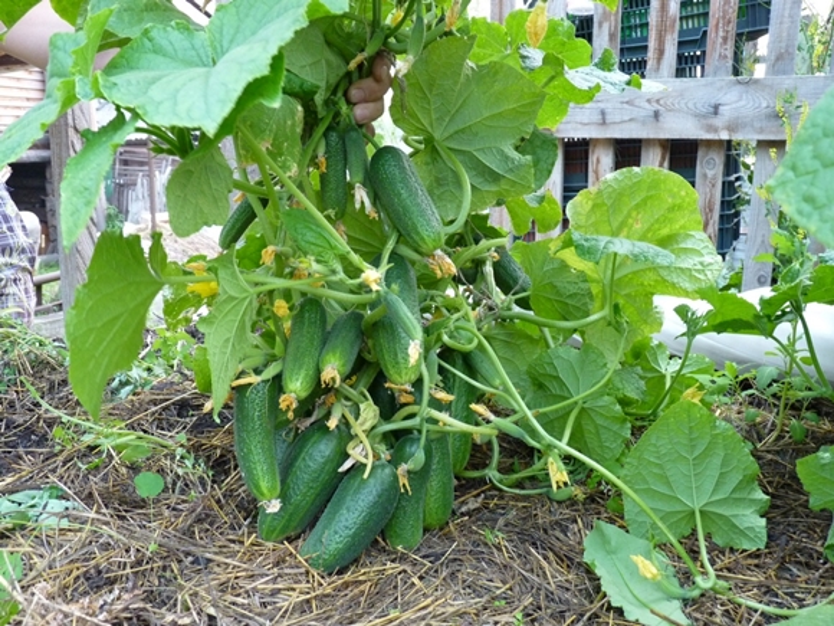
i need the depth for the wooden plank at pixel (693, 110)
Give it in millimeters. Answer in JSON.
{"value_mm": 2444}
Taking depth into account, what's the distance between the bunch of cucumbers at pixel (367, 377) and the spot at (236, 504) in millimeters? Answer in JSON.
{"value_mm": 193}
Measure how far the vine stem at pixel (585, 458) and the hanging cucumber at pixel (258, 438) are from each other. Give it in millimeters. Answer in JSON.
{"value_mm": 300}
